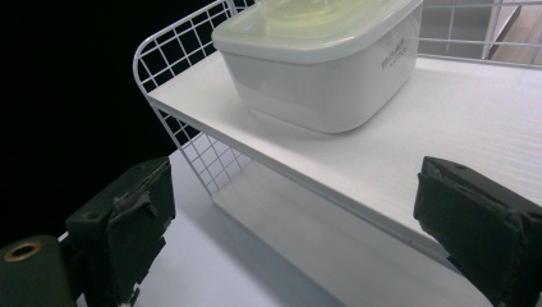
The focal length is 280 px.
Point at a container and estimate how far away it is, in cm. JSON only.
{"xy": [320, 70], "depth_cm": 14.5}
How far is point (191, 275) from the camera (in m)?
0.364
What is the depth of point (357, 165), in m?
0.157
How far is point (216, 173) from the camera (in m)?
0.492
